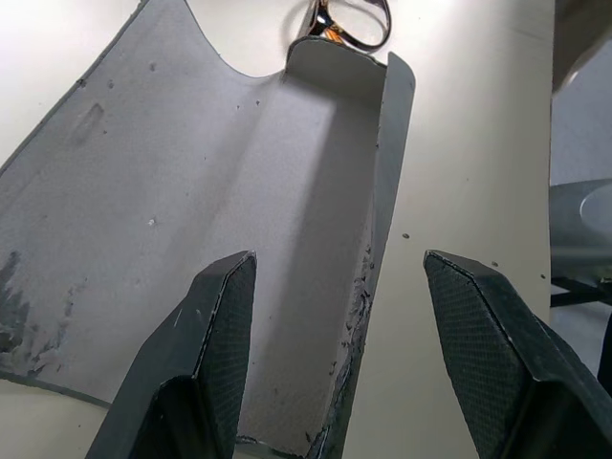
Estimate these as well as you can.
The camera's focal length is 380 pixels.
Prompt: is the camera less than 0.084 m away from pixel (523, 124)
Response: No.

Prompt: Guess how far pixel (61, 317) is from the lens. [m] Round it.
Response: 0.12

